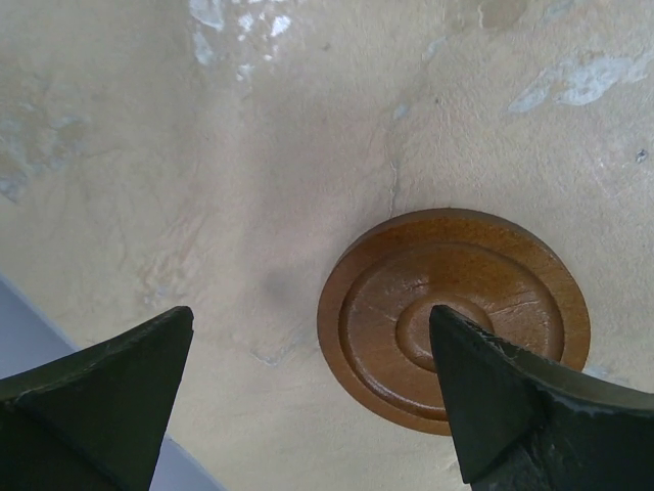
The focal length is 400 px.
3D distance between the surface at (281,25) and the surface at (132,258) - 135 millimeters.
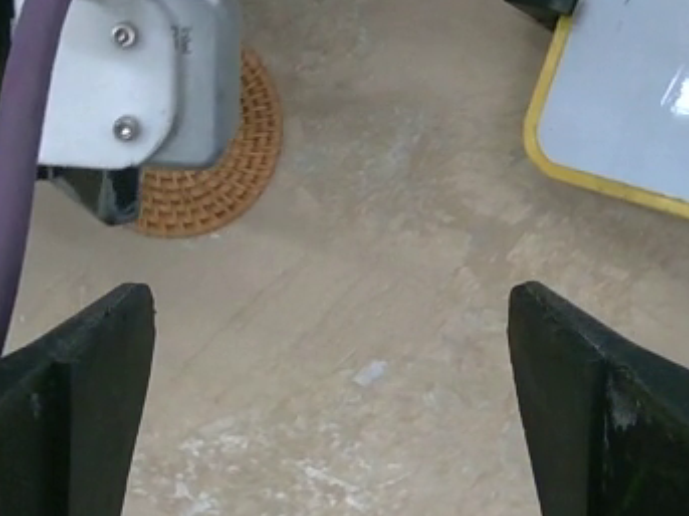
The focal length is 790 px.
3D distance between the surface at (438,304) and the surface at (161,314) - 126 millimeters.
